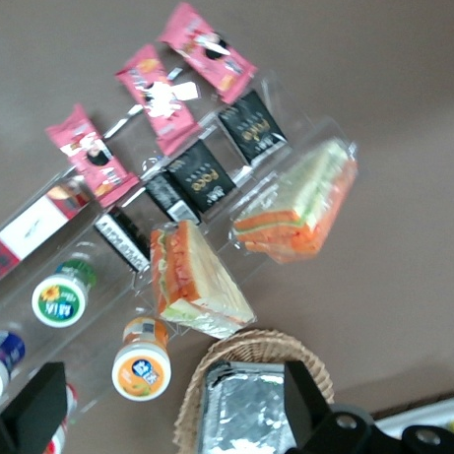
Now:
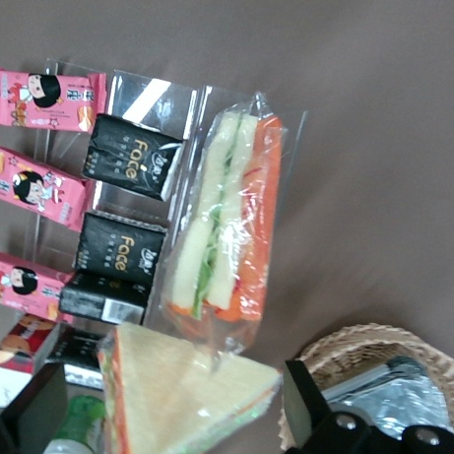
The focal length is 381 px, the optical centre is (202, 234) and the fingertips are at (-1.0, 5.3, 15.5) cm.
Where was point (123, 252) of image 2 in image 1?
[205, 179]
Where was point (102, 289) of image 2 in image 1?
[179, 192]
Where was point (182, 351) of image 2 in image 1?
[217, 261]
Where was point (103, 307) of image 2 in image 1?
[174, 204]
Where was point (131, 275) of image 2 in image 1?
[197, 197]
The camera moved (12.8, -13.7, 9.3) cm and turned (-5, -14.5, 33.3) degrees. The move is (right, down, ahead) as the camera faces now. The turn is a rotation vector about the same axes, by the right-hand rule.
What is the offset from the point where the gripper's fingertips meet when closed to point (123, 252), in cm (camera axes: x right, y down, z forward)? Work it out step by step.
Same point in image 1: (205, 179)
Lens distortion: small
Corrected for the turn = (205, 179) rotated by (5, 14.5, -33.3) degrees = (257, 124)
Shift in x = 257 − 123 = 134 px
Pixels from centre = 257 − 202 = 55 px
Depth = (focal length × move right − pixels from centre × move ahead) ÷ shift = (381 × 12.8 − 55 × 9.3) ÷ 134 = (4876.8 − 511.5) ÷ 134 = 4365.3 ÷ 134 = 32.6 cm
Right of the camera = (x − centre x) × depth ÷ focal length = (123 − 202) × 32.6 ÷ 381 = -6.8 cm
Down from the camera = (y − centre y) × depth ÷ focal length = (252 − 234) × 32.6 ÷ 381 = 1.5 cm
Offset = (right, down, depth) − fingertips = (-6.8, 1.5, 32.6) − (-1.0, 5.3, 15.5) = (-5.8, -3.8, 17.1) cm
If I closed now, would that point be between the fingertips? no
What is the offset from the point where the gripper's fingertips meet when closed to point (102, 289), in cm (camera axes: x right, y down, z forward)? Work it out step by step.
Same point in image 1: (179, 192)
Lens distortion: small
Corrected for the turn = (179, 192) rotated by (5, 14.5, -33.3) degrees = (242, 151)
Shift in x = 242 − 102 = 140 px
Pixels from centre = 242 − 202 = 40 px
Depth = (focal length × move right − pixels from centre × move ahead) ÷ shift = (381 × 12.8 − 40 × 9.3) ÷ 140 = (4876.8 − 372) ÷ 140 = 4504.8 ÷ 140 = 32.2 cm
Right of the camera = (x − centre x) × depth ÷ focal length = (102 − 202) × 32.2 ÷ 381 = -8.5 cm
Down from the camera = (y − centre y) × depth ÷ focal length = (289 − 234) × 32.2 ÷ 381 = 4.6 cm
Offset = (right, down, depth) − fingertips = (-8.5, 4.6, 32.2) − (-1.0, 5.3, 15.5) = (-7.5, -0.7, 16.7) cm
If I closed now, would that point be between the fingertips? no
